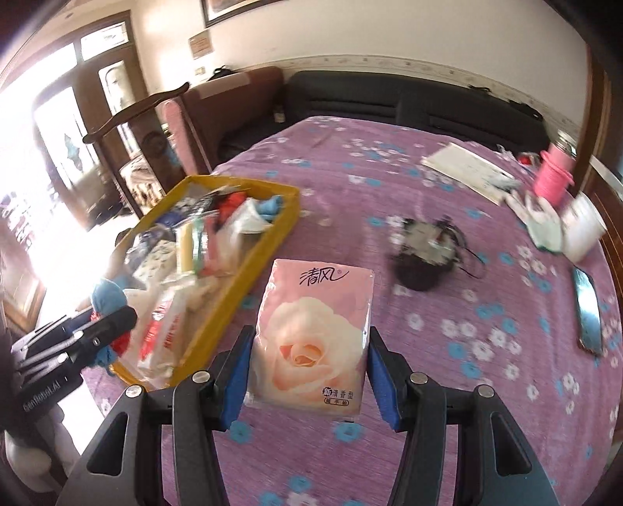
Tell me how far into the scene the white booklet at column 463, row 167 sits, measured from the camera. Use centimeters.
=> 40.6 centimeters
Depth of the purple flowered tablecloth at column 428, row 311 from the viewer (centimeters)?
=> 22.8 centimeters
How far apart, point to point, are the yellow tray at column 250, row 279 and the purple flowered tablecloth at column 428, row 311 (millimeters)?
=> 196 millimeters
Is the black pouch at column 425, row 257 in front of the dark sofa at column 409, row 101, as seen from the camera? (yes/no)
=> Yes
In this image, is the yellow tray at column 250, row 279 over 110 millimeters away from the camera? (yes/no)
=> Yes
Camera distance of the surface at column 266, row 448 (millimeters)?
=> 160 millimeters
